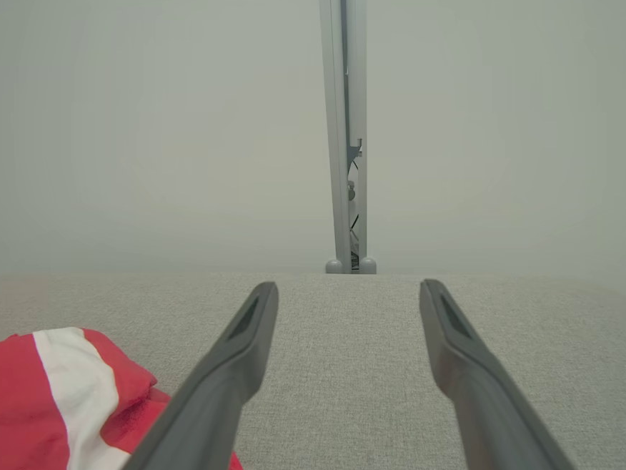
1. From the camera's point of view, how much farther is point x=15, y=9 than point x=356, y=364?
0.361 meters
2. Measure point x=15, y=9 to point x=222, y=124, straight line.
0.407 meters
3. Tell me which of point x=354, y=266 and point x=213, y=282 is more distant from the lens.
Point x=354, y=266
4. What distance separates point x=52, y=36 from the camera?
0.687 meters
5. Camera distance of point x=222, y=124?
0.714 meters
6. What's the distance between point x=52, y=36 and point x=356, y=364?
0.794 meters
7. What distance separates point x=542, y=95 from the camera?
0.613 meters
